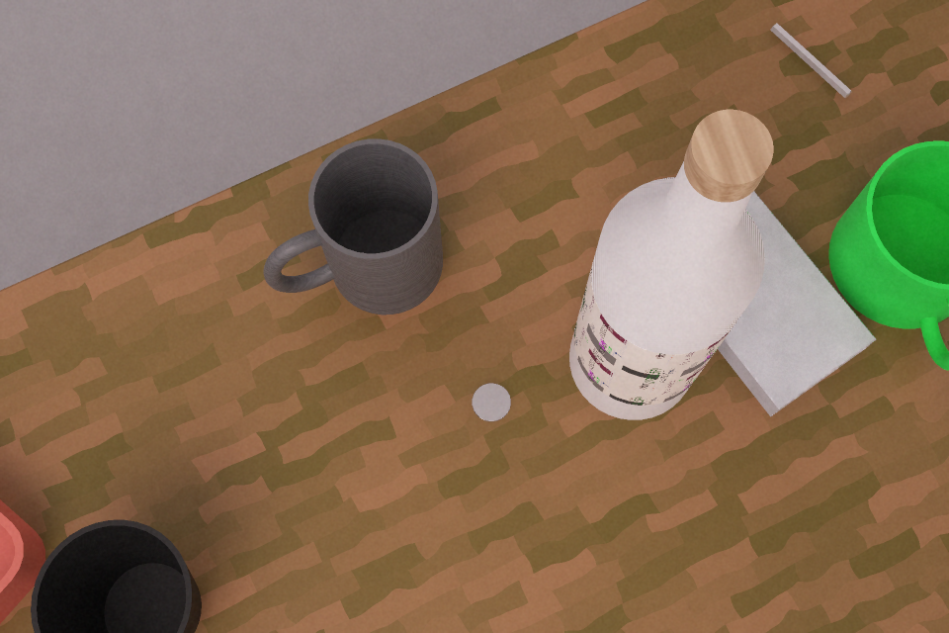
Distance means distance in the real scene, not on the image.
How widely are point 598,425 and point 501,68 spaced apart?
0.24 metres

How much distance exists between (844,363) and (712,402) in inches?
3.29

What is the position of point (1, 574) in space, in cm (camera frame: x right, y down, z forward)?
(-27.1, 14.8, 68.7)

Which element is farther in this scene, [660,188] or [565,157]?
[565,157]

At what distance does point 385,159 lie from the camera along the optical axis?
67.6 centimetres

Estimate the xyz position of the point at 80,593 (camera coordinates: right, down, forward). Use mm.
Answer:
(-215, 151, 653)

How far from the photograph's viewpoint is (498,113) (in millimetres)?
774

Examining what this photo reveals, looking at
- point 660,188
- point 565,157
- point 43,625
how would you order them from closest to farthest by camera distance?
point 660,188 < point 43,625 < point 565,157

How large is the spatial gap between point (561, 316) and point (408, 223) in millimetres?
112

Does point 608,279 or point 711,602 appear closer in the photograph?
point 608,279

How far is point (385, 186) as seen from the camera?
71.4 cm

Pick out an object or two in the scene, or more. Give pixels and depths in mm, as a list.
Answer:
- coin (491, 402): 717 mm

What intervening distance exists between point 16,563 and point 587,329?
0.34m

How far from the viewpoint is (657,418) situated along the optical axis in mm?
715

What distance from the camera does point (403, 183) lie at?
0.70 m

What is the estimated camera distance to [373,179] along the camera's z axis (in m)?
0.70

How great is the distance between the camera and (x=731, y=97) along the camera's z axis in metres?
0.78

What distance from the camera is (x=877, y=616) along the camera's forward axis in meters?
0.68
